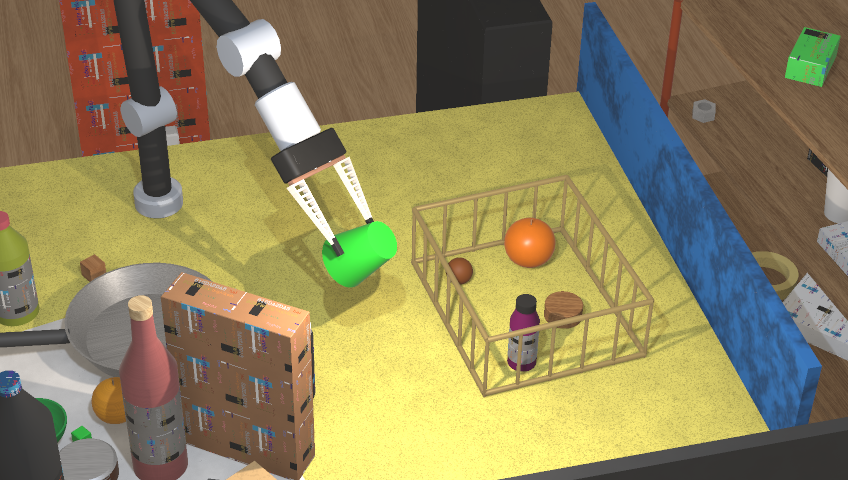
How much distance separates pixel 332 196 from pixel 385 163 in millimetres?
128

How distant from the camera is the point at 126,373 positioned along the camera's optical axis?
2.112m

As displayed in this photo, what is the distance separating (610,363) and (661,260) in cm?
26.7

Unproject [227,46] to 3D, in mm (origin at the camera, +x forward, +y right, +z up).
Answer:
(2224, -269, 265)

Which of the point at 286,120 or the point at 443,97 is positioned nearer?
the point at 286,120

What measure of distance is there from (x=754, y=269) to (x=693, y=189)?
0.210 meters

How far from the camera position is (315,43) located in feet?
14.942

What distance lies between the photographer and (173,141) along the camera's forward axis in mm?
3822

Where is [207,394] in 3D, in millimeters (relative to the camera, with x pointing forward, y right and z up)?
(2198, -293, -209)

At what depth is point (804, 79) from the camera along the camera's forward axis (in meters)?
2.604

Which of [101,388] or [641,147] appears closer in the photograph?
[101,388]

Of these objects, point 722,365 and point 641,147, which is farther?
point 641,147

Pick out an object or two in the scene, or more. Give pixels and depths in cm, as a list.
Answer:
- box [242, 374]: 214.2 cm
- block [92, 267]: 253.1 cm

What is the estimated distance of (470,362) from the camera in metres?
2.391

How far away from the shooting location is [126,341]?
243.8 centimetres

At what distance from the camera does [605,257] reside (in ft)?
8.206

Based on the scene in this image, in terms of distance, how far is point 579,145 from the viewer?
111.98 inches

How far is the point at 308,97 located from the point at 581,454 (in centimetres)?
224.2
